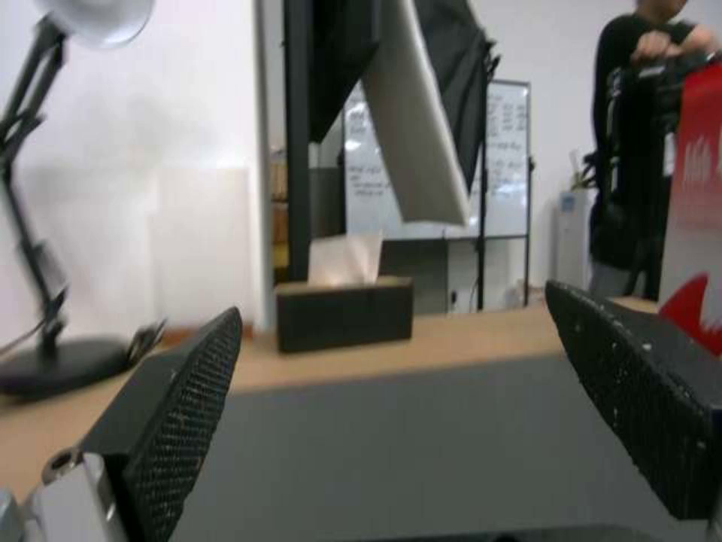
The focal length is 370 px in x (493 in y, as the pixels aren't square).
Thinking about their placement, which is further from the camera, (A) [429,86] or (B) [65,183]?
(A) [429,86]

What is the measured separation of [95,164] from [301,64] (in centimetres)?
42.7

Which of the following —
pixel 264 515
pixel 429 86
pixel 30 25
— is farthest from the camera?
pixel 429 86

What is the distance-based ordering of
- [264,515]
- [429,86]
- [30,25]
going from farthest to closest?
[429,86] → [30,25] → [264,515]

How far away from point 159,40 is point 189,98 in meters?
0.084

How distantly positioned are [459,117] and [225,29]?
1.914ft

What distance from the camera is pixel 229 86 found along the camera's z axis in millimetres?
680

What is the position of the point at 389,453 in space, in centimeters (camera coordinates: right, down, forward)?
(2.3, 11.0, 29.7)

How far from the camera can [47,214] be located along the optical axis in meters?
0.638

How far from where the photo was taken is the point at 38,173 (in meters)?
0.627

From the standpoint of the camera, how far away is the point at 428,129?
951 millimetres

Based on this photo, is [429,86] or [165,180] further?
[429,86]

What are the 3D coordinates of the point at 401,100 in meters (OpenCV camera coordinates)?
(0.114, -0.363, 1.050)

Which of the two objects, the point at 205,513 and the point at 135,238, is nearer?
the point at 205,513

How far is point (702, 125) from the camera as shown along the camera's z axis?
47.9cm

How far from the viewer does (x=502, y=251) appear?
309.9cm

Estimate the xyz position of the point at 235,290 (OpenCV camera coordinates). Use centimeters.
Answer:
(-23.4, 2.6, 69.2)

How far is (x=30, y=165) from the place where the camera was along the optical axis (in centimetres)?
62.2

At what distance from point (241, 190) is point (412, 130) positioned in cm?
55.2

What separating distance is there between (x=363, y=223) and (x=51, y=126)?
1939mm

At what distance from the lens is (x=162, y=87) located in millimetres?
654

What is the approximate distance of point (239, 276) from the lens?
0.693 meters

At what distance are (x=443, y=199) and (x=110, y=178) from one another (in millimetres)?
767
